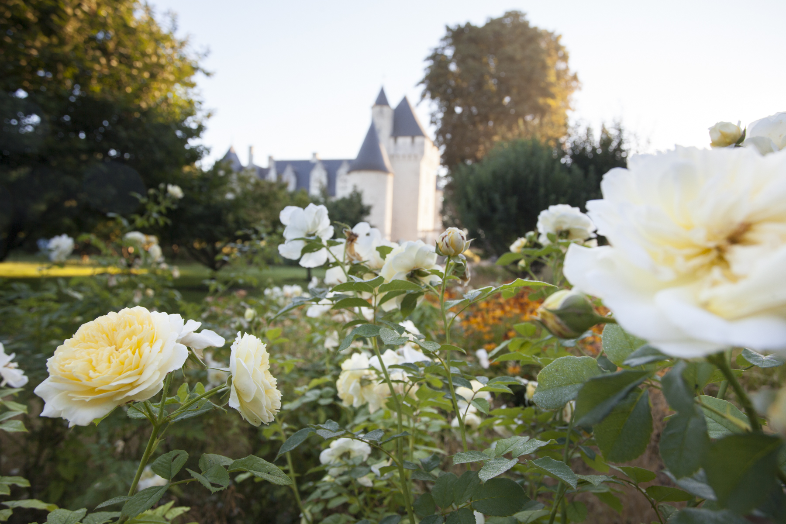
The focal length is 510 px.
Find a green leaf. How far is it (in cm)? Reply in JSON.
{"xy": [605, 394], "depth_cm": 24.7}
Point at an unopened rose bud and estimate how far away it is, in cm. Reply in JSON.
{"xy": [568, 314], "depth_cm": 24.2}
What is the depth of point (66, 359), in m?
0.336
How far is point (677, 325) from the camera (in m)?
0.175
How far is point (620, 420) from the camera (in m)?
0.276
